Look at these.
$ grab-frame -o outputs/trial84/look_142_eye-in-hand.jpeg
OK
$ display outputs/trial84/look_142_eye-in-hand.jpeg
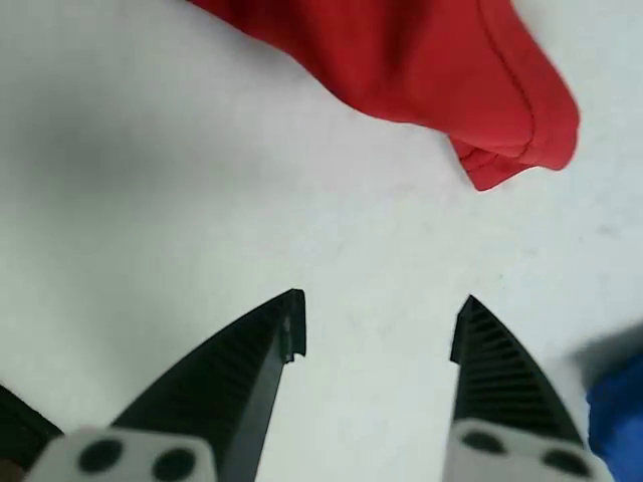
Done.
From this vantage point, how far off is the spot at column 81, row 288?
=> roughly 20.6 cm
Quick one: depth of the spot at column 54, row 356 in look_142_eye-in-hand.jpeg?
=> roughly 22.2 cm
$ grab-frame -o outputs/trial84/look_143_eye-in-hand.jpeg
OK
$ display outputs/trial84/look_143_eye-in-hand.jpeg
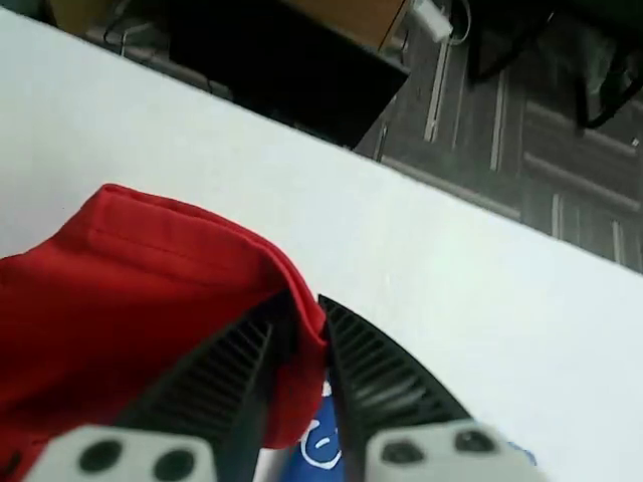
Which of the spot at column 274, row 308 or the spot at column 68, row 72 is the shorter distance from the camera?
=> the spot at column 274, row 308
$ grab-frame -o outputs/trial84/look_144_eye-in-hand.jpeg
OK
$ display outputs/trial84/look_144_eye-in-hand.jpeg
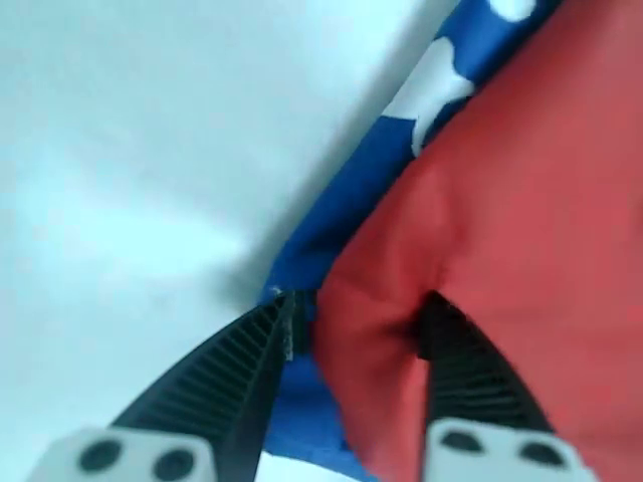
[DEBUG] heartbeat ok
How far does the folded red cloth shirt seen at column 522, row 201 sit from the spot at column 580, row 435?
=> roughly 9.3 cm
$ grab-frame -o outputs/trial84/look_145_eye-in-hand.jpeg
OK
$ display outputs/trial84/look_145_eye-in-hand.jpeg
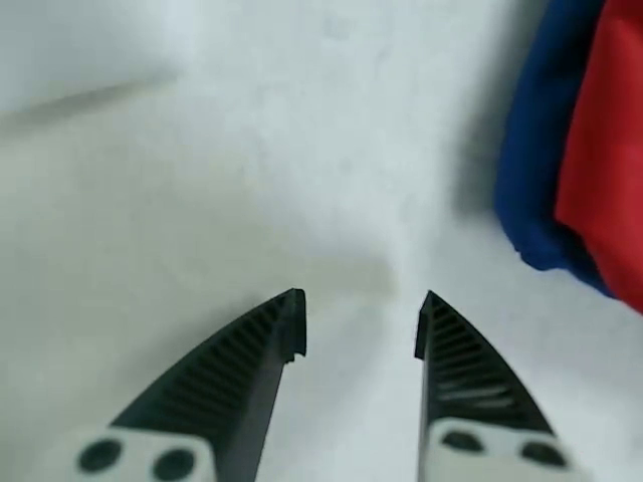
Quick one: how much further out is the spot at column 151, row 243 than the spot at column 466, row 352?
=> roughly 2.7 cm
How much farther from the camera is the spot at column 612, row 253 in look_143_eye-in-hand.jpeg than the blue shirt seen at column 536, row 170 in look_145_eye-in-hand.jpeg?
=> 115.7 cm
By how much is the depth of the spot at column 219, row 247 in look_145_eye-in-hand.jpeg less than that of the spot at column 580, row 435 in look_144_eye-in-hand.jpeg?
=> 2.8 cm
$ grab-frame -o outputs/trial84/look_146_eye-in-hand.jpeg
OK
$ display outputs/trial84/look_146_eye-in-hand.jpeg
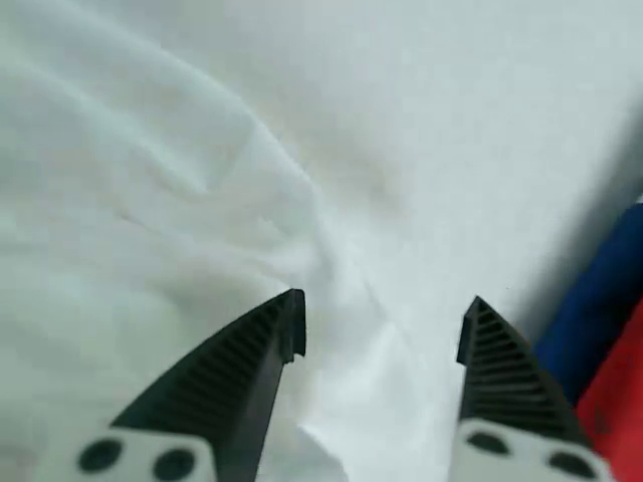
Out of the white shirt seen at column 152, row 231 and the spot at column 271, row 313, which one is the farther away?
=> the white shirt seen at column 152, row 231
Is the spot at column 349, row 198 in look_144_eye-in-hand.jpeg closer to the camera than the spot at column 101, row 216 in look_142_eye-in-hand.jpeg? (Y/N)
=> Y
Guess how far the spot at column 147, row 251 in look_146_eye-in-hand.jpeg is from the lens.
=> roughly 15.5 cm
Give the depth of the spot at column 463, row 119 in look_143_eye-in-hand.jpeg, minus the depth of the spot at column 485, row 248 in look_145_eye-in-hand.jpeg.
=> 117.6 cm
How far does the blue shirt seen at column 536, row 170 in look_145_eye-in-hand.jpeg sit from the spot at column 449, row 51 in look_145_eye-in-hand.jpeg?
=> roughly 4.6 cm
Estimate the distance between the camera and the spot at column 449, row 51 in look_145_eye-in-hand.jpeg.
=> roughly 13.8 cm
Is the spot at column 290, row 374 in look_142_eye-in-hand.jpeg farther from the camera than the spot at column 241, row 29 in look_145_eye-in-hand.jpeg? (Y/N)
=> Y
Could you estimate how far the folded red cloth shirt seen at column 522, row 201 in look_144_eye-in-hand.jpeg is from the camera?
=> roughly 12.7 cm
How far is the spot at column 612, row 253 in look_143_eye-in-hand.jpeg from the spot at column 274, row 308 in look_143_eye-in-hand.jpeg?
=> roughly 140.6 cm
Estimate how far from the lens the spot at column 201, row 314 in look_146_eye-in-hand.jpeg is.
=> roughly 16.0 cm
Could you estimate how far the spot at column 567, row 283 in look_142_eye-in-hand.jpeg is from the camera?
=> roughly 20.1 cm
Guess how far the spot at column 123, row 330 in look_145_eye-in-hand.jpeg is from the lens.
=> roughly 13.0 cm
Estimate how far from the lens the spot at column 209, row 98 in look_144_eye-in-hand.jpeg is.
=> roughly 12.5 cm
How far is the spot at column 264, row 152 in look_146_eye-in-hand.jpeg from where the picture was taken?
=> roughly 15.1 cm
